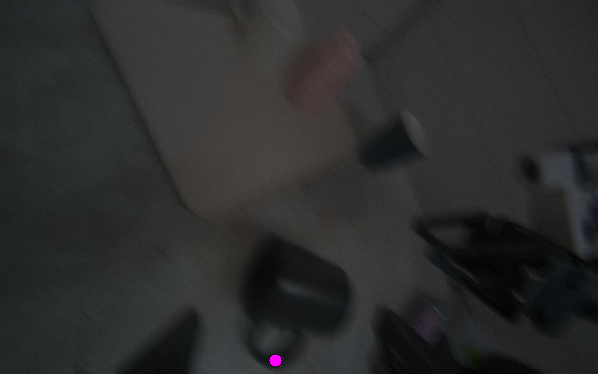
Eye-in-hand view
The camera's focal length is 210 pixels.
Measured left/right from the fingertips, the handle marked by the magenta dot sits 1.6 centimeters to the left.
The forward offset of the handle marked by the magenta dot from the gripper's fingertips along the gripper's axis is 6.8 centimeters.
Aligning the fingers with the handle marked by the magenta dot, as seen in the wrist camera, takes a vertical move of 17.0 centimeters down.
